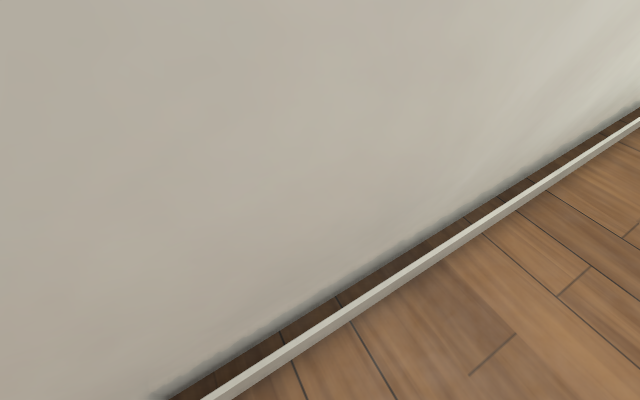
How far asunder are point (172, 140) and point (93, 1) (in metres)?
0.054

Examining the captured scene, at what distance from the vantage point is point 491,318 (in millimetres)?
464

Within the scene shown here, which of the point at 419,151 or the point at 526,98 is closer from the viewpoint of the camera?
the point at 419,151

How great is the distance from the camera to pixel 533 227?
58.2 centimetres

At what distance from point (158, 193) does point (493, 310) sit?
599 mm

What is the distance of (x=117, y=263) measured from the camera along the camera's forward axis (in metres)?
0.153

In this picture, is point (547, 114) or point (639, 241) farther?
point (639, 241)

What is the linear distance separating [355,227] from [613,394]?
0.528 metres

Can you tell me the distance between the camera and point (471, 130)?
284mm

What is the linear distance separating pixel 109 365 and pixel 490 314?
1.965 ft

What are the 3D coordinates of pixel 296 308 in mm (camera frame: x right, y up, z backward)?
(-42, -194, -421)

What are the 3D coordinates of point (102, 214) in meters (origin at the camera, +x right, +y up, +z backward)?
(-0.116, -0.008, -0.126)

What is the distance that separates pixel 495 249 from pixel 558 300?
0.447 feet

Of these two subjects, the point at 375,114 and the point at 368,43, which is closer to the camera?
the point at 368,43

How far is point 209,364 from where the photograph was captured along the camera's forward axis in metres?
0.390

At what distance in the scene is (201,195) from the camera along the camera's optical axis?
5.90 inches

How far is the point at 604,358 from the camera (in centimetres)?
41.8

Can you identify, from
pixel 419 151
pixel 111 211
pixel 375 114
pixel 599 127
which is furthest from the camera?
pixel 599 127

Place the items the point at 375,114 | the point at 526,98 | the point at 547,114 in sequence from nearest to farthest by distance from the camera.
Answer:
1. the point at 375,114
2. the point at 526,98
3. the point at 547,114

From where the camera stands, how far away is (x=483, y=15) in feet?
0.546

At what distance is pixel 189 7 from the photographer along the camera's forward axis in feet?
0.290

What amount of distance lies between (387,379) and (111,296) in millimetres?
437

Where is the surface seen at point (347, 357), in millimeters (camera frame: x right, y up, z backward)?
(51, -290, -435)
